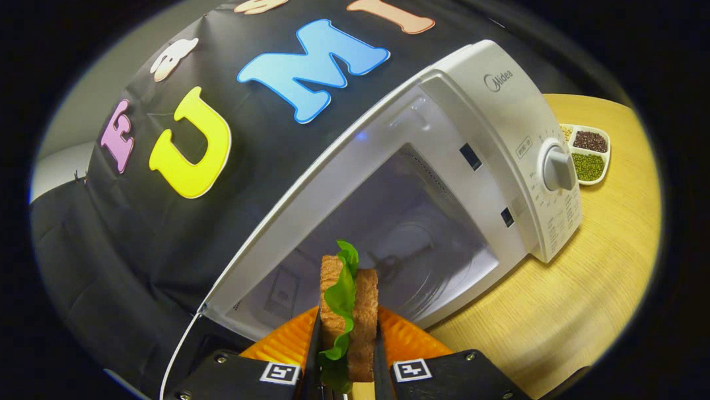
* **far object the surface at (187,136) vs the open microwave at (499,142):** surface at (187,136)
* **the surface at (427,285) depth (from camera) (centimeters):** 22.5
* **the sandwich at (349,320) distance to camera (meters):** 0.099
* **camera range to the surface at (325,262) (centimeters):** 13.2
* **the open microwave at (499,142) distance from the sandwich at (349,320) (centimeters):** 15.6
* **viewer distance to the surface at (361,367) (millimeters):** 82
